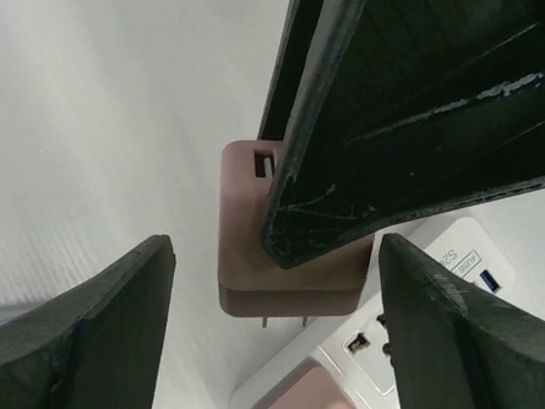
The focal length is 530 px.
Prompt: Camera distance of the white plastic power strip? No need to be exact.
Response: 253 mm

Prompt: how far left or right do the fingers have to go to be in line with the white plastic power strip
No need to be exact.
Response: right: 32 mm

